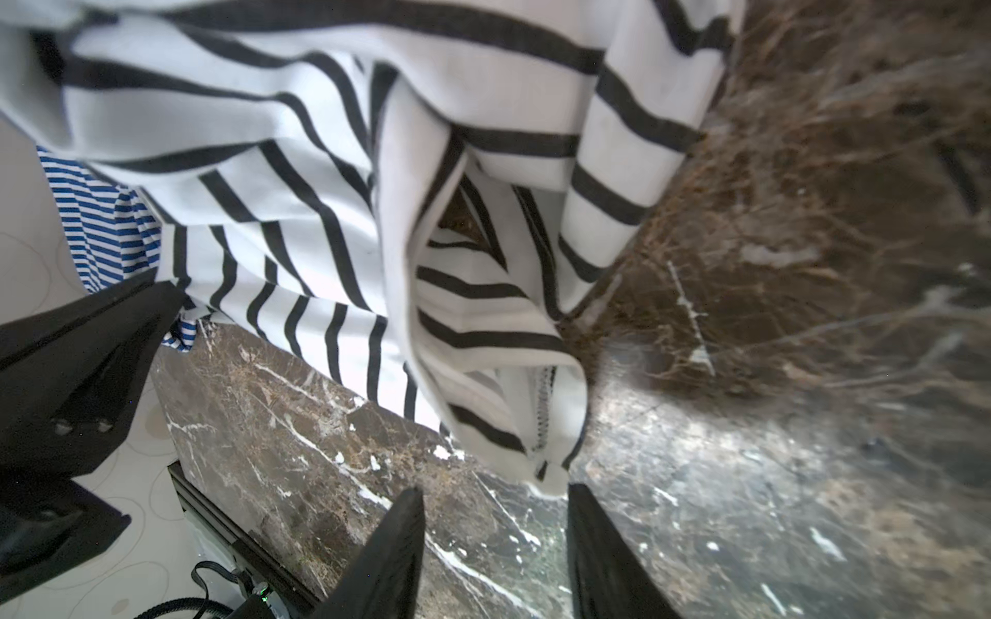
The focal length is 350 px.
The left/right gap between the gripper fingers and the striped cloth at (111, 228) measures 32.2 centimetres to the left.
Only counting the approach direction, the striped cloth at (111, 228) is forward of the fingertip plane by 22.1 centimetres.
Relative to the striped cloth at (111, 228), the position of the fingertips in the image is lower.
